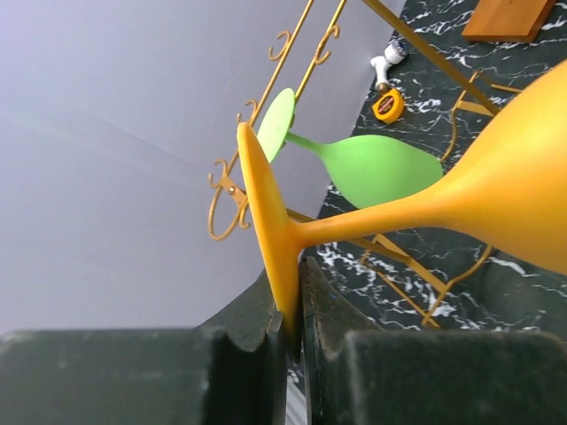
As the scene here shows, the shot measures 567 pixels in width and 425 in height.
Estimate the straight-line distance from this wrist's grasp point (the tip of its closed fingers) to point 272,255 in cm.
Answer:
5.3

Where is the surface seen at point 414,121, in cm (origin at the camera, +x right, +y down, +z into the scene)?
(23.4, -16.2, 67.4)

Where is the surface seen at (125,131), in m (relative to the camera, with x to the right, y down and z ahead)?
(-0.250, -0.128, 0.617)

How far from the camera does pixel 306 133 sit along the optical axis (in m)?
0.771

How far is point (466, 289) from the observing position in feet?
1.645

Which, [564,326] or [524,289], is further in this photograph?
[524,289]

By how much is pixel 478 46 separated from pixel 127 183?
0.615m

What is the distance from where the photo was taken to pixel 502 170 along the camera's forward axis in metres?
0.101

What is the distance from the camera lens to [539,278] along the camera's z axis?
43.2cm

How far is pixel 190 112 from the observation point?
0.657 meters

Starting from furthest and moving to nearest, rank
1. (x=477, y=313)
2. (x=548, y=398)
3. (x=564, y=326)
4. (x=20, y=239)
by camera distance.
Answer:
(x=20, y=239) → (x=477, y=313) → (x=564, y=326) → (x=548, y=398)

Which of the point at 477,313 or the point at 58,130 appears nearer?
the point at 477,313

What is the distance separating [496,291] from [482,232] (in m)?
0.421

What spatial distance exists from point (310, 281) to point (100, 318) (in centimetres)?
65.9

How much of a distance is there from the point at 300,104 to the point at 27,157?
1.520 ft

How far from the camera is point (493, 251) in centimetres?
48.4

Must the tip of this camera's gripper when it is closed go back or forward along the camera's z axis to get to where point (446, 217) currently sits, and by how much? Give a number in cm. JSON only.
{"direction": "back", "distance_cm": 3.5}

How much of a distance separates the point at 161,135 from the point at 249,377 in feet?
2.119

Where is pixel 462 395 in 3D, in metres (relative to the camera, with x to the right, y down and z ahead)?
(0.014, 0.015, 0.030)

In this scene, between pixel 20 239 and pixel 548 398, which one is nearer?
pixel 548 398

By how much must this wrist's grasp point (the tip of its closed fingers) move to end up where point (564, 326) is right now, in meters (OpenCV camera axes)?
(0.302, 0.105, 0.249)

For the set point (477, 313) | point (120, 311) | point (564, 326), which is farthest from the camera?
point (120, 311)

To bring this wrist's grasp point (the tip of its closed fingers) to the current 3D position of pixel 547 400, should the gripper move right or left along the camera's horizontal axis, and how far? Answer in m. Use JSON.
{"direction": "right", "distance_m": 0.016}

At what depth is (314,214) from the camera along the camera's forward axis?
2.682 feet

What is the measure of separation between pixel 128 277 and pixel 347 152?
48.7cm

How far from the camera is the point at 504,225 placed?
0.347 ft

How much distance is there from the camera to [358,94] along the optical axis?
2.653 ft
